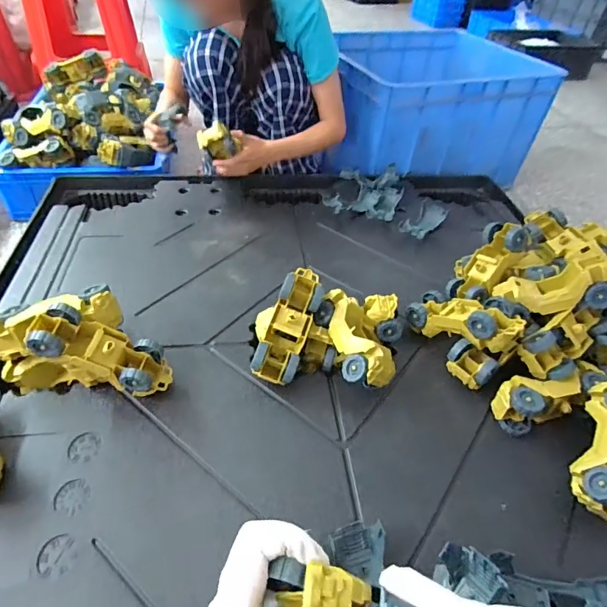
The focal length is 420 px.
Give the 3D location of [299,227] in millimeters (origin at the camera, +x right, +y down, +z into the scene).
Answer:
(-8, -156, 863)

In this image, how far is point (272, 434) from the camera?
1.778 feet

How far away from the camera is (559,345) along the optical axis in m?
0.590

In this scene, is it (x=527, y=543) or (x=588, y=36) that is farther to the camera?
(x=588, y=36)

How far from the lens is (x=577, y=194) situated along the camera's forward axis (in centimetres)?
118.0

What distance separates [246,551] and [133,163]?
0.952 meters

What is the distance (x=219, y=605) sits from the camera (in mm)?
214

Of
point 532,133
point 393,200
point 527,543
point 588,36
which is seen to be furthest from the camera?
point 588,36

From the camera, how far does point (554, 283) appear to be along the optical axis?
61.0 cm

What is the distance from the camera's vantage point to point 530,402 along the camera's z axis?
52.7 centimetres

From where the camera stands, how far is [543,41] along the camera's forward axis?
189.8cm

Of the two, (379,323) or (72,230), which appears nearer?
(379,323)

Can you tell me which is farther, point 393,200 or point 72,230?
point 393,200

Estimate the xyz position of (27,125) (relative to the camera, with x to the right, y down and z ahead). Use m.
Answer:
(-0.623, -0.402, 0.944)

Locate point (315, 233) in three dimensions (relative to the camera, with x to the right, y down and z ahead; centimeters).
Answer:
(2.5, -14.1, 84.9)

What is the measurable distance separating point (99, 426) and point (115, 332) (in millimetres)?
120

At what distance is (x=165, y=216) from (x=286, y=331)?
433 mm

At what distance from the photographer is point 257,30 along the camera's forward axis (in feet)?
2.511

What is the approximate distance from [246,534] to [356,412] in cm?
36.3

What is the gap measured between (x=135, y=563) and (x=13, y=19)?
1728 mm

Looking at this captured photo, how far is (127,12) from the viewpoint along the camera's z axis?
1473 millimetres

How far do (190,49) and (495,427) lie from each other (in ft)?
2.939

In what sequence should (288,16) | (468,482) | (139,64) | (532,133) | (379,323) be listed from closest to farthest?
(468,482)
(379,323)
(288,16)
(532,133)
(139,64)
